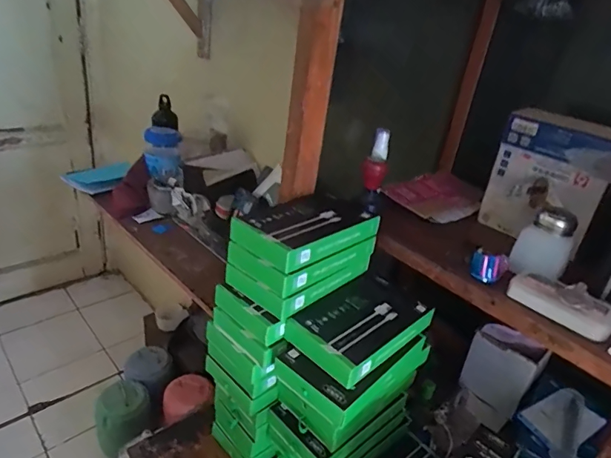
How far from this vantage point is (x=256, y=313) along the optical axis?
454mm

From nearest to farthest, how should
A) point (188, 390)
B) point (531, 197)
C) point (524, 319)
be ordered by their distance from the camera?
point (524, 319) < point (531, 197) < point (188, 390)

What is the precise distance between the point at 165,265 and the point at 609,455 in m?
0.768

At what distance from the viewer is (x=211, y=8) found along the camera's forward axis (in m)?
1.256

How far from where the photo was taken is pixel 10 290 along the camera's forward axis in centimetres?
162.1

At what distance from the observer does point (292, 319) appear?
44.9 cm

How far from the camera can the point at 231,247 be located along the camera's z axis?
481mm

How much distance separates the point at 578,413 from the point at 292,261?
48.6 centimetres

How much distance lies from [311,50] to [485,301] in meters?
0.327

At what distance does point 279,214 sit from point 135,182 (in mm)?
742

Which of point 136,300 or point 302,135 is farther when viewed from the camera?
point 136,300

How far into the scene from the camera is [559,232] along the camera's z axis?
469 millimetres

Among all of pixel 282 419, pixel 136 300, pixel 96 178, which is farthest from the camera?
pixel 136 300

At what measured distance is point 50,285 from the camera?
1.724 metres

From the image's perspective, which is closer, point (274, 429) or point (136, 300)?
point (274, 429)

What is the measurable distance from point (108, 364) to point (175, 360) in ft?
0.959

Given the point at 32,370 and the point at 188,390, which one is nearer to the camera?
the point at 188,390

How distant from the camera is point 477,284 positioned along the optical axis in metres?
0.475

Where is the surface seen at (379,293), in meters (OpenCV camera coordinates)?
(0.086, 0.076, 0.513)

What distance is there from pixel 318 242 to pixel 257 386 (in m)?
0.170

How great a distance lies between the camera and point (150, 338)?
1537 millimetres

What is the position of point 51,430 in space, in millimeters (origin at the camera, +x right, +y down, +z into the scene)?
(-761, 603, 1318)

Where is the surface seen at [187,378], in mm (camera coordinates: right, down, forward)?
(-365, 462, 1358)
